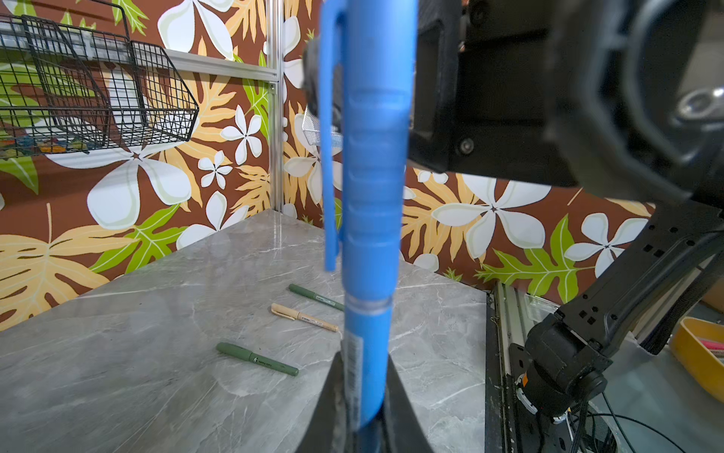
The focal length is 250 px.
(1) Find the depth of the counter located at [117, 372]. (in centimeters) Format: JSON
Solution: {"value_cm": 36.1}
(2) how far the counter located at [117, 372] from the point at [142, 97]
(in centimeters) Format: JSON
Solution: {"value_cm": 42.0}
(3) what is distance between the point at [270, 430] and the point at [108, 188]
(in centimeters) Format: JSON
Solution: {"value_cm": 48.5}
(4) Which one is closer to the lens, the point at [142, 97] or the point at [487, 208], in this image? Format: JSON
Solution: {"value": "point at [142, 97]"}
